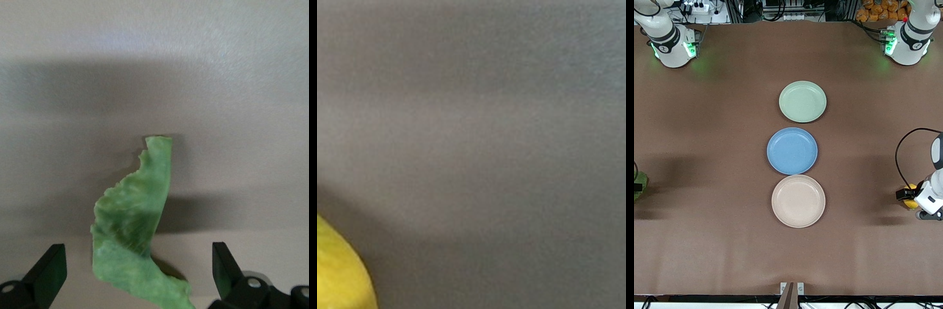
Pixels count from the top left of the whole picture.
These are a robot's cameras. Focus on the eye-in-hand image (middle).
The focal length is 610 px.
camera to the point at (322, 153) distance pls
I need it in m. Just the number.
0.189

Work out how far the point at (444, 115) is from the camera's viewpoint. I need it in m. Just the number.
0.195

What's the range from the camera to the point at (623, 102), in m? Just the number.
0.207

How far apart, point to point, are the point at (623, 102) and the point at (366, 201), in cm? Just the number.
8.9

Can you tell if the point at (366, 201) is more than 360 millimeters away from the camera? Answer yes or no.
no

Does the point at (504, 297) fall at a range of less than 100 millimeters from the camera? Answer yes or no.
no

